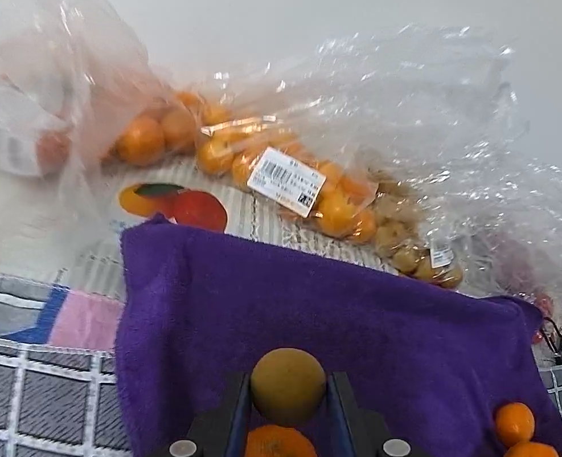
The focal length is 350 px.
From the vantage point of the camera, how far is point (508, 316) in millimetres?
281

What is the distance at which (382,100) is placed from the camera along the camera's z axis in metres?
0.28

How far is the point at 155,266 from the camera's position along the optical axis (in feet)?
0.56

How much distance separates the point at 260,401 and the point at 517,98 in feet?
1.35

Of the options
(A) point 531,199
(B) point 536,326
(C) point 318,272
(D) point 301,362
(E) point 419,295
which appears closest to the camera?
(D) point 301,362

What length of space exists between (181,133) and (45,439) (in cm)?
24.6

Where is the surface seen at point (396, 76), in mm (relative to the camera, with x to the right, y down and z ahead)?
(93, -130, 262)

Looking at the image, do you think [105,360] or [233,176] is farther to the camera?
[233,176]

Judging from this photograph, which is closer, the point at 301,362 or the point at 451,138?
the point at 301,362

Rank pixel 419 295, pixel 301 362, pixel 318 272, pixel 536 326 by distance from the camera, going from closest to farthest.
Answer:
1. pixel 301 362
2. pixel 318 272
3. pixel 419 295
4. pixel 536 326

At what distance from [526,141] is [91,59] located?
0.45m

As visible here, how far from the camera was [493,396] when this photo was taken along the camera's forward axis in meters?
0.24

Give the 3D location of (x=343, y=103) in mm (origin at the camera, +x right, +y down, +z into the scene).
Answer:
(50, -106, 278)

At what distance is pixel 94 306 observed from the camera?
0.17 metres

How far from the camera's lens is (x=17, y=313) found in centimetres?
15.1

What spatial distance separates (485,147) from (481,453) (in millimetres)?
274

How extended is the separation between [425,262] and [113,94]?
0.29m

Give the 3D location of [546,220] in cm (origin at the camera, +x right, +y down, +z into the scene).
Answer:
(25.3, -2.1, 26.8)

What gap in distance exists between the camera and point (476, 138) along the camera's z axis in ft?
0.98

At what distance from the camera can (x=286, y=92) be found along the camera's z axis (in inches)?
10.81

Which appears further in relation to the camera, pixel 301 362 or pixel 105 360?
pixel 105 360

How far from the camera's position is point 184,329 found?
0.17 m

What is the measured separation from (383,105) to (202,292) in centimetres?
21.5
